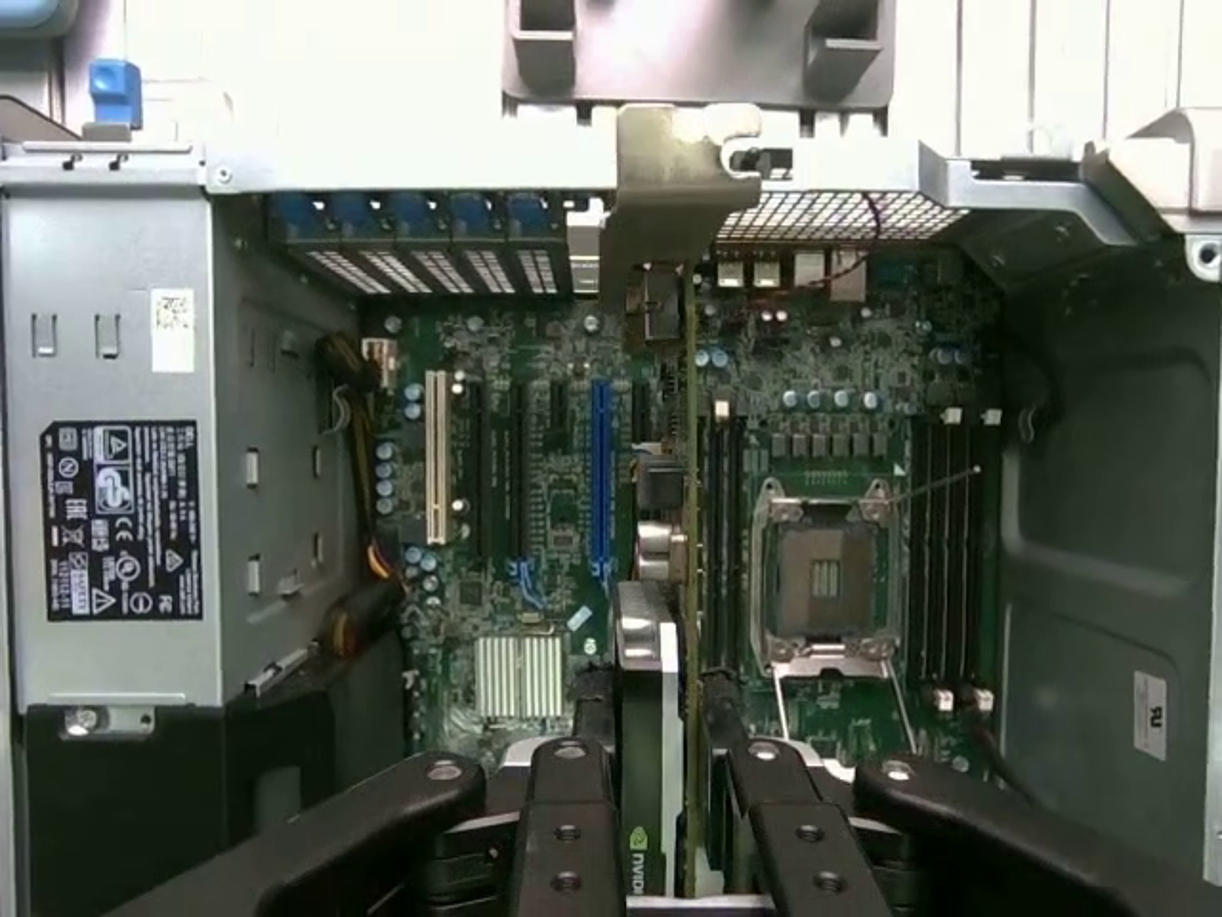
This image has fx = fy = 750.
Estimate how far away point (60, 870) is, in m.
0.240
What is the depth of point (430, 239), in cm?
27.3
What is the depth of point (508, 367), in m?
0.382
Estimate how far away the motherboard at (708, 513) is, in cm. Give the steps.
Physical span ≈ 31.8 cm
Opposite edges: (378, 519), (994, 508)
Apparent span = √((994 - 378)² + (519 - 508)²) = 616 px
Distance = focal length × physical span / apparent span = 750 × 31.8 / 616 = 38.7 cm
